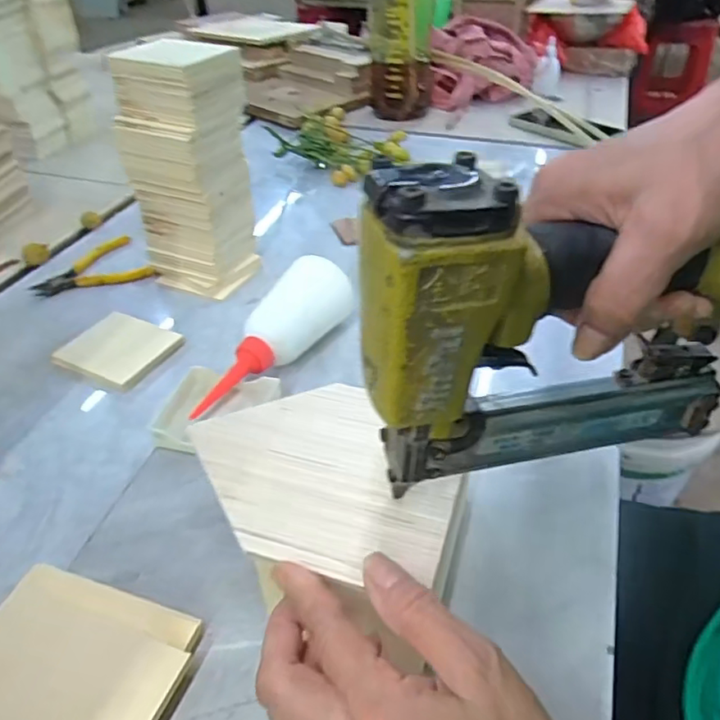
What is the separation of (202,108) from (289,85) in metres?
0.617

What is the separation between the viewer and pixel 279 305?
1.561ft

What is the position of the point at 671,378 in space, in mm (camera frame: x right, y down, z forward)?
(155, 9, 289)

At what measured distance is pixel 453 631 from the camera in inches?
8.56

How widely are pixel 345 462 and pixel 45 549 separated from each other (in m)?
0.208

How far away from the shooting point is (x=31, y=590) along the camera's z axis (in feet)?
1.040

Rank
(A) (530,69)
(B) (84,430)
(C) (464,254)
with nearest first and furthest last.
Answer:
(C) (464,254) → (B) (84,430) → (A) (530,69)

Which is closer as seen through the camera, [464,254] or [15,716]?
[464,254]

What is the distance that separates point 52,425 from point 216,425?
0.205 m

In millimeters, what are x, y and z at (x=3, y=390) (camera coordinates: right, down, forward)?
(-295, 25, 481)

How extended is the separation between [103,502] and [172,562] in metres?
0.078

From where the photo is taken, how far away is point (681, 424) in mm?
302

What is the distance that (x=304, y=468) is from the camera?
0.301 m

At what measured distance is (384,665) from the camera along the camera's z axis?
211 millimetres

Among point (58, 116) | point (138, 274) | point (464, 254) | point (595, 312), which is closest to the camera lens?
point (464, 254)

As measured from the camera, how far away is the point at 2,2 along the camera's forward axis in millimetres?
773

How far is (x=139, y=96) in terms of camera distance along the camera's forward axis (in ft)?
1.606

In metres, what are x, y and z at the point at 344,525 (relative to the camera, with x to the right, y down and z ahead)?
(-0.007, 0.078, 0.275)

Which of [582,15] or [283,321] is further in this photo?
[582,15]

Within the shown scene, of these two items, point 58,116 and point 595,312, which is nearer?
point 595,312

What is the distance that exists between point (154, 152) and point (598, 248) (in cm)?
41.3

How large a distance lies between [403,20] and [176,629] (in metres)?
0.957

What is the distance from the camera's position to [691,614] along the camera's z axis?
0.394 meters
